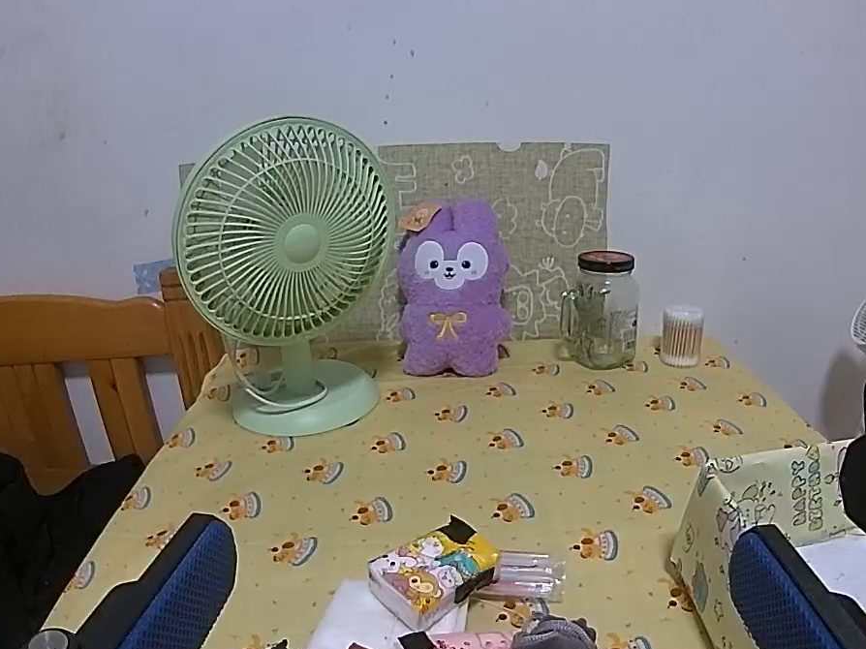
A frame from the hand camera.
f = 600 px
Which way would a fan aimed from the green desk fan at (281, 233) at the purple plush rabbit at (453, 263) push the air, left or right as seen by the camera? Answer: Right
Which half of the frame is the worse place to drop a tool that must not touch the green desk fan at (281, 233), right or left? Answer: Left
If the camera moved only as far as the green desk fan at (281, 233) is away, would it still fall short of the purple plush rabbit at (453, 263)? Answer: Yes
